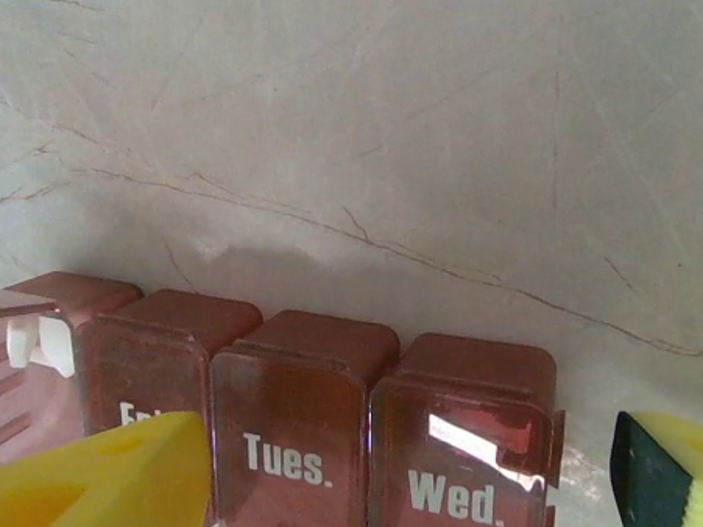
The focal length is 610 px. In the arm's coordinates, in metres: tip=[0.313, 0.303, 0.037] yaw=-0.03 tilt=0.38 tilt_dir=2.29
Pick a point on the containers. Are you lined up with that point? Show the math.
Containers: at (315, 437)
Where the gripper would land: (413, 439)
Gap right in the picture ≈ -0.017 m
Gap up in the picture ≈ -0.003 m
Picture right, in the arm's axes = (cos(yaw), sin(yaw)) = (cos(-0.03), sin(-0.03)) = (1.000, -0.030)
Picture up, in the arm's axes = (-sin(yaw), cos(yaw)) = (0.030, 1.000)
Move = gap right · picture right + gap up · picture up = -0.017 · (1.000, -0.030) + (-0.003) · (0.030, 1.000) = (-0.017, -0.002) m
Target = tip + move = (0.313, 0.303) + (-0.017, -0.002) = (0.296, 0.301) m
Distance to move = √((-0.017)² + (-0.002)²) = 0.017 m
Lined up (within 0.02 m)? 0.017 < 0.02, so yes
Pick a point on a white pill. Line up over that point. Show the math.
White pill: at (35, 345)
Where the gripper would land: (413, 439)
Gap right in the picture ≈ -0.077 m
Gap up in the picture ≈ 0.006 m
Picture right, in the arm's axes = (cos(yaw), sin(yaw)) = (cos(-0.03), sin(-0.03)) = (1.000, -0.030)
Picture up, in the arm's axes = (-sin(yaw), cos(yaw)) = (0.030, 1.000)
Move = gap right · picture right + gap up · picture up = -0.077 · (1.000, -0.030) + 0.006 · (0.030, 1.000) = (-0.077, 0.008) m
Target = tip + move = (0.313, 0.303) + (-0.077, 0.008) = (0.236, 0.311) m
Distance to move = √((-0.077)² + 0.008²) = 0.077 m
Lined up before the move (within 0.02 m)? 0.077 ≥ 0.02, so no
